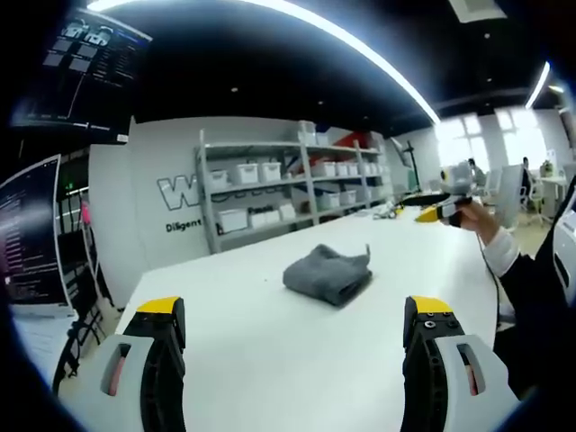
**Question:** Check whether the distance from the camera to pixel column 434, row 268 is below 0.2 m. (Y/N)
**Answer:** N

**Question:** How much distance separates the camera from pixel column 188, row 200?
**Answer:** The distance from the camera to pixel column 188, row 200 is 2.41 m.

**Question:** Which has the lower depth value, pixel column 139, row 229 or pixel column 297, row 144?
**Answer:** Of pixel column 139, row 229 and pixel column 297, row 144, nearest the camera position is pixel column 139, row 229.

